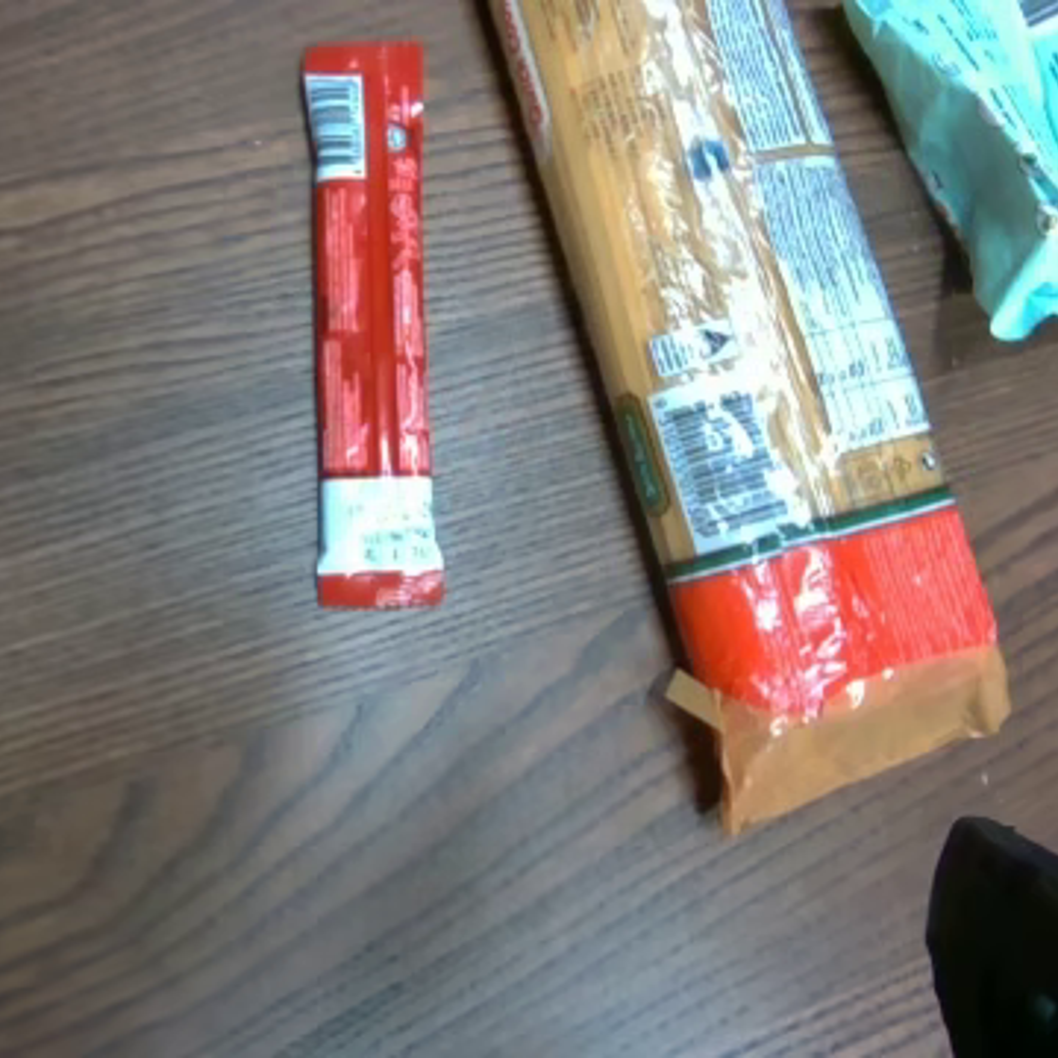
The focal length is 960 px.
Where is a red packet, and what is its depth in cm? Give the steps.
Position in the image: (383, 562)
Edge pixels: (319, 326), (422, 323)
Span in pixels = √((422 - 319)² + (326 - 323)²) = 103 px
Physical span ≈ 2.8 cm
Distance = focal length × physical span / span in pixels = 960 × 2.8 / 103 = 26.1 cm
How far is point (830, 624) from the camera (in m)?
0.243
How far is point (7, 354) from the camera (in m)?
0.248
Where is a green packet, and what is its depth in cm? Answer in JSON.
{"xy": [1021, 127], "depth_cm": 26.7}
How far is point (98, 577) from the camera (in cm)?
24.5
